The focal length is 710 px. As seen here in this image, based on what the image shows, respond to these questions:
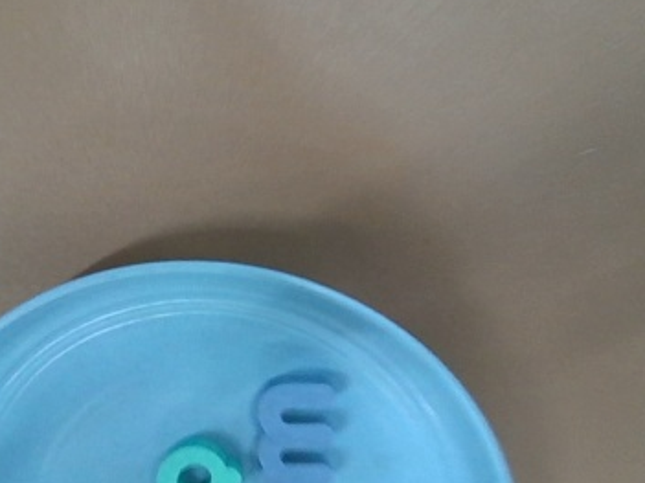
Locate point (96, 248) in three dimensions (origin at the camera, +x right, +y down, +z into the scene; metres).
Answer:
(-0.070, 0.002, 0.215)

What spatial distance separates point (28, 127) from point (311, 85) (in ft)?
0.28

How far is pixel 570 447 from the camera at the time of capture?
0.24 meters

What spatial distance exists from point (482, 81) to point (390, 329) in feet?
0.25

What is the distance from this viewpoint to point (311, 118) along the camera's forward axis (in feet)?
0.70

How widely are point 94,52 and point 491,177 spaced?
0.12 metres

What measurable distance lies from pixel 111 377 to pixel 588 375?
0.503 feet

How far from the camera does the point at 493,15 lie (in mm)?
214

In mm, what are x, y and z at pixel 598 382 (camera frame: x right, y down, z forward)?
(88, 46, 240)

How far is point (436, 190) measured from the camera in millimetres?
222

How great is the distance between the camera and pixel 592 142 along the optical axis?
22.5 cm

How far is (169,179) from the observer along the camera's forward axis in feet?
0.70

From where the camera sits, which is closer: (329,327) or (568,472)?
(329,327)

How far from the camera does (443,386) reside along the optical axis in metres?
0.21

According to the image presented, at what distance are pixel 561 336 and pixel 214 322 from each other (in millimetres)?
110

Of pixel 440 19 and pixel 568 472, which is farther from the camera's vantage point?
pixel 568 472

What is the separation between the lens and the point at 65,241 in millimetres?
214

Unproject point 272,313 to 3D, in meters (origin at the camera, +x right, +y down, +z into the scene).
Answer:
(-0.015, 0.022, 0.214)

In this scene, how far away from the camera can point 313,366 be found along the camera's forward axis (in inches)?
8.73

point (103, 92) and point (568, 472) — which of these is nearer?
point (103, 92)

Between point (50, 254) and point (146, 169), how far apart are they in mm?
41
